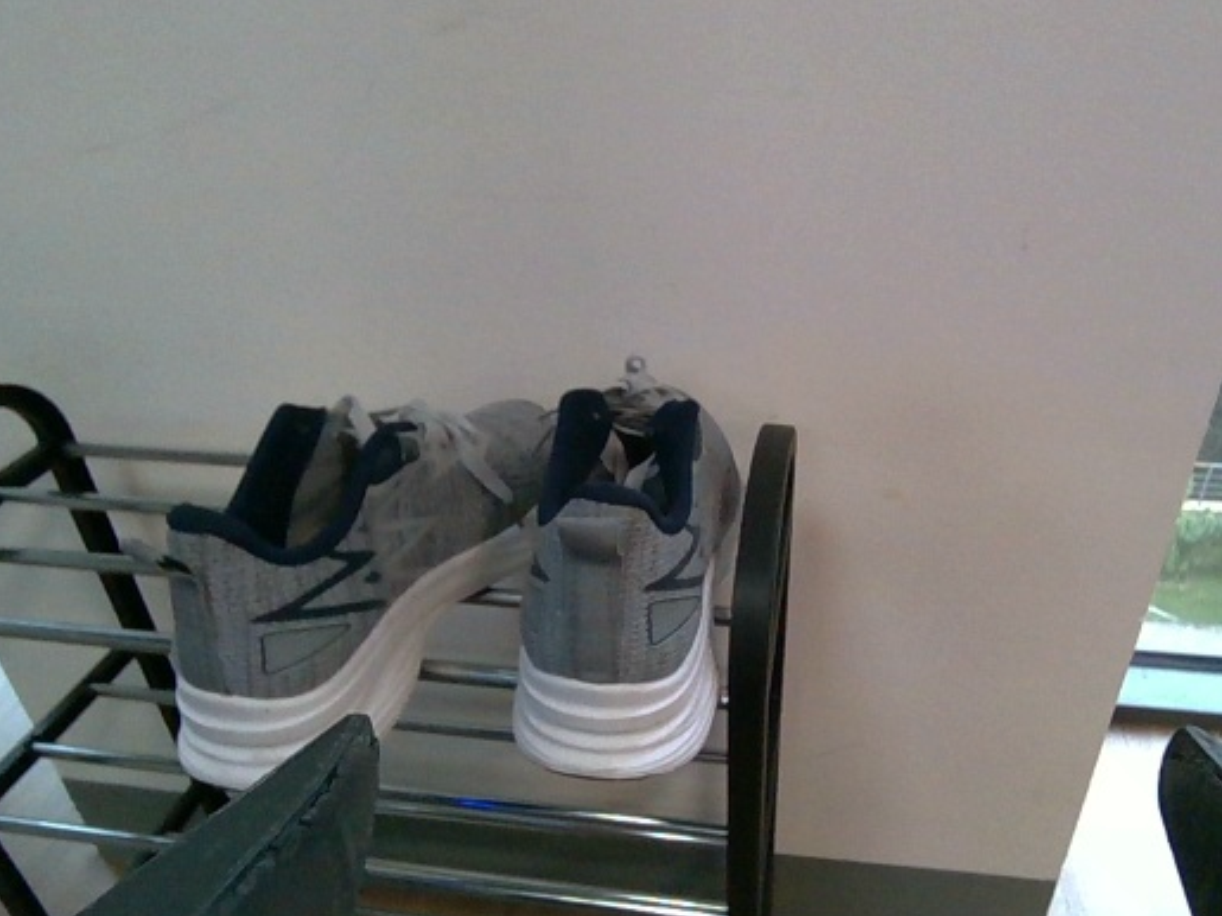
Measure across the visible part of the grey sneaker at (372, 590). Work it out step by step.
True span ~ 13.1 cm
Endpoints: (174, 599), (487, 585)
Apparent span = sqrt((487 - 174)**2 + (599 - 585)**2) = 313 px
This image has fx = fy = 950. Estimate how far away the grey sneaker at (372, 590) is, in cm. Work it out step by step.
Distance = focal length * true span / apparent span = 950 * 13.1 / 313 = 39.8 cm
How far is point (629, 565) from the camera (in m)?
0.328
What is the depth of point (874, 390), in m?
0.551
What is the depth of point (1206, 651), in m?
1.198
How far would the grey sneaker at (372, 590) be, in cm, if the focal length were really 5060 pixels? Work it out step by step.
Distance = focal length * true span / apparent span = 5060 * 13.1 / 313 = 211.8 cm
